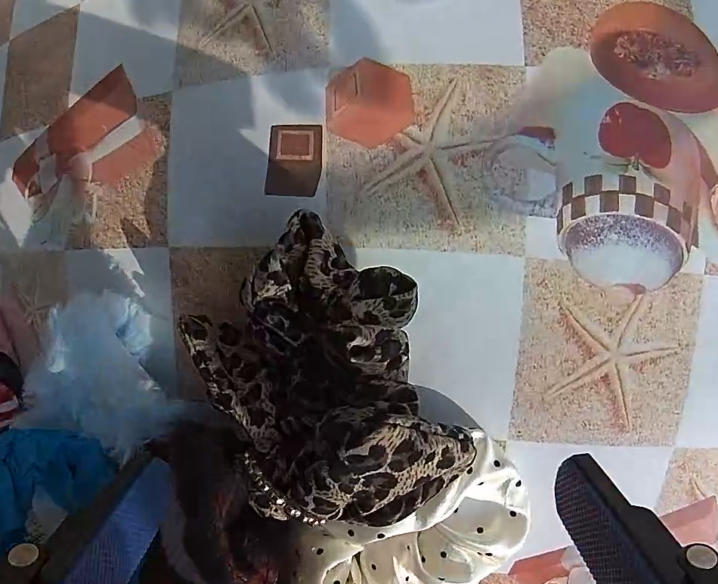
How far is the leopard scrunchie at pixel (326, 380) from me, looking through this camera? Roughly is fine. The leopard scrunchie at pixel (326, 380) lies at roughly 13 cm from the camera.
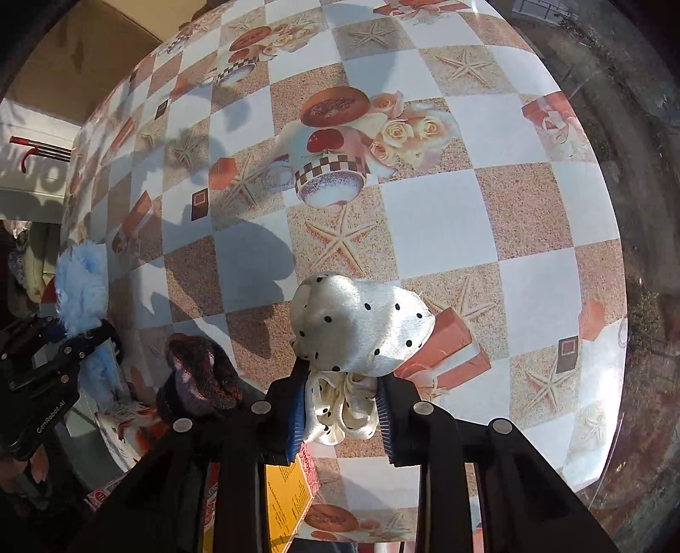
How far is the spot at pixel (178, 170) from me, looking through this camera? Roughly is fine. The spot at pixel (178, 170) lies at roughly 21 cm from the camera.
